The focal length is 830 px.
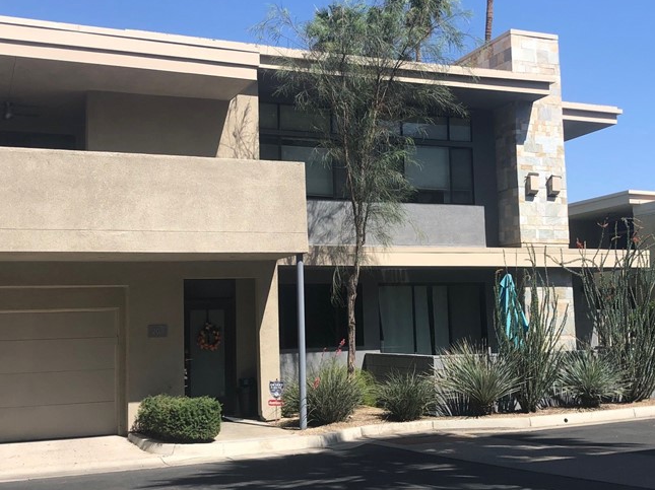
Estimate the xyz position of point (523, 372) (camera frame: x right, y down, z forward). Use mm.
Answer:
(3817, 2491, 16182)

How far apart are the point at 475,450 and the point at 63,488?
582cm

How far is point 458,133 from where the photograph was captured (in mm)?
21331

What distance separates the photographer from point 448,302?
21.3m

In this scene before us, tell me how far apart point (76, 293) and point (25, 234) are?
8.61 feet

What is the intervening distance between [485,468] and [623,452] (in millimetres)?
2280

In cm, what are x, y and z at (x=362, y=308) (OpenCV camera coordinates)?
(83, 154, 2002)

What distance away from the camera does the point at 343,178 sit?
19329 mm

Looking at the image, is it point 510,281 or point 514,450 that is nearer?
point 514,450

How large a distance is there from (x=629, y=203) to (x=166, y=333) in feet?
86.7

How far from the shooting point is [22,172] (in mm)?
12879

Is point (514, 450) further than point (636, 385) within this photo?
No

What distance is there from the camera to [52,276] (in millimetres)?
14752

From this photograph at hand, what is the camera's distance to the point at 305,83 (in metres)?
17.6

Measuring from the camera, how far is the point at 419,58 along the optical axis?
58.7ft

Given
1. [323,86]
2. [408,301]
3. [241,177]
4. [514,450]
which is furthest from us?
[408,301]

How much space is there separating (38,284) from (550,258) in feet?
38.6

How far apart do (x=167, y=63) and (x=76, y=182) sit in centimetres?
343

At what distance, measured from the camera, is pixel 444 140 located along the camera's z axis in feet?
69.0

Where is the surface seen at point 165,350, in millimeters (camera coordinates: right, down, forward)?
(-2961, 1926, 15264)

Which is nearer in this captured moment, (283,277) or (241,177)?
(241,177)

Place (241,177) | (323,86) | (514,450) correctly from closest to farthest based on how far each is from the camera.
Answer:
(514,450)
(241,177)
(323,86)

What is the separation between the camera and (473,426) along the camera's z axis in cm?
1485
